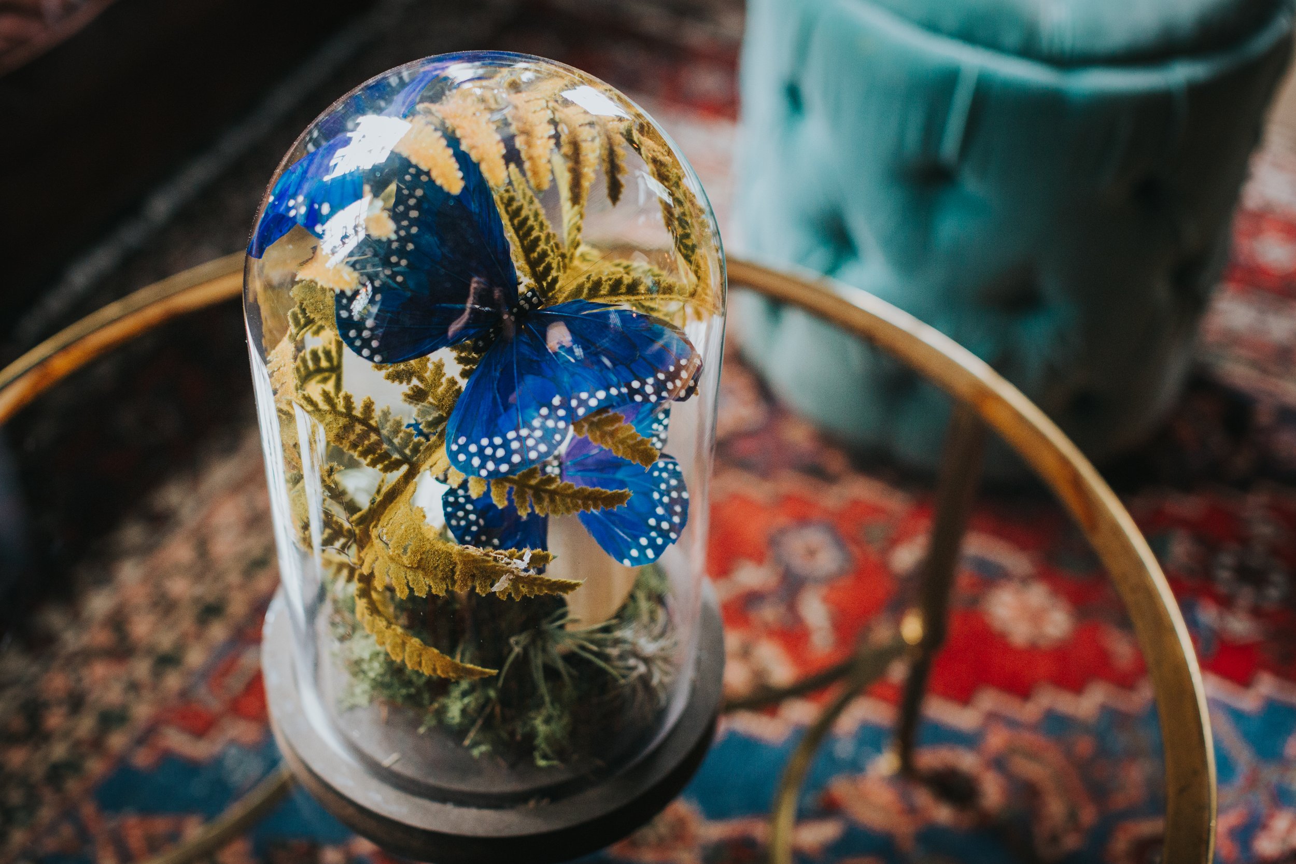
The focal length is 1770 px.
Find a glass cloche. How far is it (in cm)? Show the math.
Location: (489, 421)
Endpoints: (478, 53), (499, 805)
Size in the image = sqrt((499 - 478)^2 + (805 - 53)^2) = 752 px
True size ≈ 20.3 cm
Depth = focal length * true size / size in the image = 1770 * 20.3 / 752 = 47.8 cm
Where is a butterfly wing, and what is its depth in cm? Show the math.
Location: (563, 381)
Endpoints: (446, 438), (677, 329)
Size in the image = sqrt((677 - 446)^2 + (438 - 329)^2) = 255 px
True size ≈ 6.6 cm
Depth = focal length * true size / size in the image = 1770 * 6.6 / 255 = 45.8 cm
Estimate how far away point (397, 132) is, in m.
0.47
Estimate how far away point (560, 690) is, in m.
0.51
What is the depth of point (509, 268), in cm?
45.5
